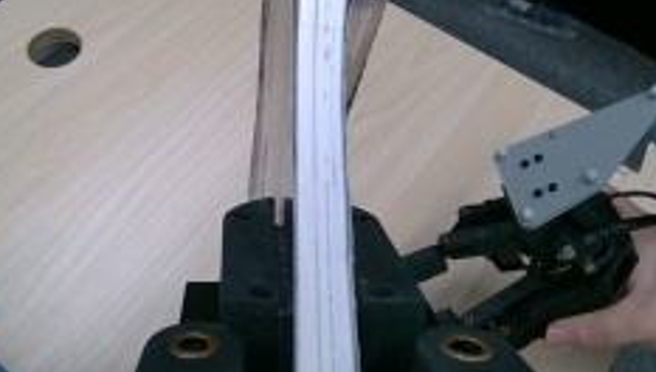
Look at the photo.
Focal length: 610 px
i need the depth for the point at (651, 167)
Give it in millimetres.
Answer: roughly 550 millimetres
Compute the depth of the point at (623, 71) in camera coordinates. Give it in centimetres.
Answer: roughly 150.7 centimetres
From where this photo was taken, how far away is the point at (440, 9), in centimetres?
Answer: roughly 155.8 centimetres
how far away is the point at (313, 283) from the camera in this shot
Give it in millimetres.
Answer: roughly 76 millimetres
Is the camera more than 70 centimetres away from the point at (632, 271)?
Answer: no
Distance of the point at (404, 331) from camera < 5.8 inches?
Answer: yes
